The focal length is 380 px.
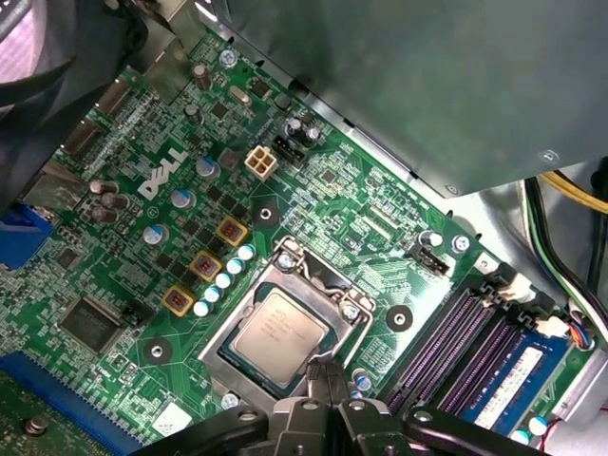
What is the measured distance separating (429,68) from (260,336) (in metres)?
0.117

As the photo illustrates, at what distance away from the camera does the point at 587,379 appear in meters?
0.175

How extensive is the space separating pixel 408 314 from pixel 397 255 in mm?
27

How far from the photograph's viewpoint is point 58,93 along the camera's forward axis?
0.350 ft

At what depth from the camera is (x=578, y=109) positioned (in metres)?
0.084

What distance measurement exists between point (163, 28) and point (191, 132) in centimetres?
4.3

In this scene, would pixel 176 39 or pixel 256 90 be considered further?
pixel 256 90

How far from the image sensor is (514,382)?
14.8 cm

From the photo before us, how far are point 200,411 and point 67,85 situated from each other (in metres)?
0.133

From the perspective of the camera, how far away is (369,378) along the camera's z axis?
6.49 inches

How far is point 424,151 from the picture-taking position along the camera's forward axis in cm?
15.2

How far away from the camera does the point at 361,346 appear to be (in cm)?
16.6

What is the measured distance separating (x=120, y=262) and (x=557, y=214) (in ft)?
0.676

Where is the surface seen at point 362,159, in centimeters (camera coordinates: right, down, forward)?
(2.6, -3.3, 16.9)

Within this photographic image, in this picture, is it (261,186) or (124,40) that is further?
(261,186)

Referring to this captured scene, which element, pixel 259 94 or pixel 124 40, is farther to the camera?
pixel 259 94

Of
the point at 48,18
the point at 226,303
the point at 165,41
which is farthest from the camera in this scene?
the point at 226,303

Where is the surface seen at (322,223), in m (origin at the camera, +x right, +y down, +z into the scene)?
(0.008, -0.004, 0.167)

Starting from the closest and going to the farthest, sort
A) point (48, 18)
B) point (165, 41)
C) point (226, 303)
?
1. point (48, 18)
2. point (165, 41)
3. point (226, 303)

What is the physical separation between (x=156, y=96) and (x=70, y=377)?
0.127m

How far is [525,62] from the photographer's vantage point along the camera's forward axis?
0.269 feet

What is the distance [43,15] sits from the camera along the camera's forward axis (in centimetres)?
9.9

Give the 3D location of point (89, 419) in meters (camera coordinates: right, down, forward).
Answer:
(-0.088, 0.076, 0.152)
